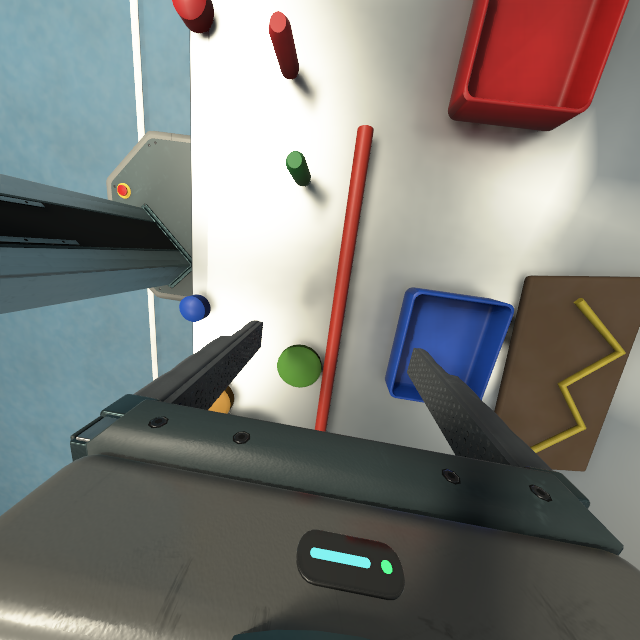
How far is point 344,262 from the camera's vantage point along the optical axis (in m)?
0.226

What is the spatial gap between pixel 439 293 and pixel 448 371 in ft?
0.316

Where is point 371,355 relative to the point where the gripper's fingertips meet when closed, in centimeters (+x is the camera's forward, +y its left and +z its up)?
(5.6, -4.3, -1.5)

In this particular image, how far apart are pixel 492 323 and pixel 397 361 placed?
100mm

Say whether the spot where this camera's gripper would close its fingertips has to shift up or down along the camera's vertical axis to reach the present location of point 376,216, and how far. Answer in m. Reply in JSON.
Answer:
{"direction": "up", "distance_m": 0.121}

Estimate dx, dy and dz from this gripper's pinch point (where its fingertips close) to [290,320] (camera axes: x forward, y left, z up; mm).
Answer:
(53, 45, 23)

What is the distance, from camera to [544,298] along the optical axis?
0.225 meters

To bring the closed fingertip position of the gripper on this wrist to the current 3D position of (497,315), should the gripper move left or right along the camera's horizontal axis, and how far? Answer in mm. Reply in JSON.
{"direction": "right", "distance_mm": 155}

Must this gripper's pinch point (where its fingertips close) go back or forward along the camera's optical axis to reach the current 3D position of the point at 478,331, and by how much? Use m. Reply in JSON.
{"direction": "forward", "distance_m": 0.036}

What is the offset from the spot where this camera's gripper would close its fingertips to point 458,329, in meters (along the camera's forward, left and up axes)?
(0.037, -0.128, 0.014)

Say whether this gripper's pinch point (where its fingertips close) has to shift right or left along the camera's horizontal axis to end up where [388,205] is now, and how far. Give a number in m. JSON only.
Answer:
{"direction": "right", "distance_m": 0.050}

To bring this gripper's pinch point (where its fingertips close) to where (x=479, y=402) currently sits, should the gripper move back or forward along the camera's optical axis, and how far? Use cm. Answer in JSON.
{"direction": "back", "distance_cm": 7.8}

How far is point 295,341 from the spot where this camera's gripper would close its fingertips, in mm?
71

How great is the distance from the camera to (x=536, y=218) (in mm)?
216

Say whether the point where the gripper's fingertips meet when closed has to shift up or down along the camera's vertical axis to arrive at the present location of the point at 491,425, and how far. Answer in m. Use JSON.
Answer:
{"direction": "down", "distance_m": 0.025}

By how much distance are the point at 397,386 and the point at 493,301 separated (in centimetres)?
12.2

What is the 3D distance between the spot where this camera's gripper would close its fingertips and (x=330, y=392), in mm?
82

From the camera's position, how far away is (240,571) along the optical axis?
0.129 ft

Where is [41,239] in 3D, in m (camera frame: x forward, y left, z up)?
(0.446, 0.521, 0.151)

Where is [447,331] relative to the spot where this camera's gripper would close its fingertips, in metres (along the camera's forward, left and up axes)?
(0.039, -0.118, 0.012)
